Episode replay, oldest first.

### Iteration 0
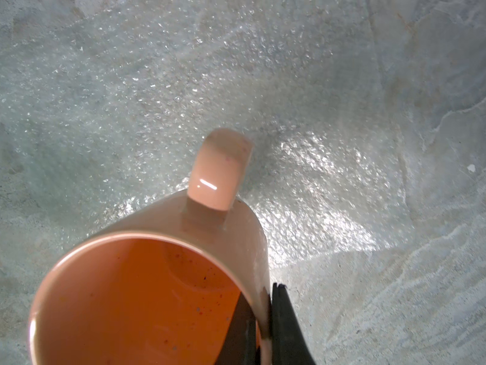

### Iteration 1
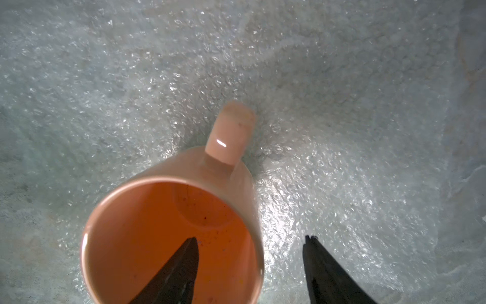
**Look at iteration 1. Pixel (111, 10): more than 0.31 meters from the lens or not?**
no

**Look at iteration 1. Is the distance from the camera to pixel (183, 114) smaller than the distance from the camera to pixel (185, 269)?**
no

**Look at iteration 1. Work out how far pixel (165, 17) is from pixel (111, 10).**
0.045 meters

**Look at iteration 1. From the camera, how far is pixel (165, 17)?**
Depth: 0.144 meters.

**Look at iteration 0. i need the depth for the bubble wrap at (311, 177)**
It's about 0.222 meters away.

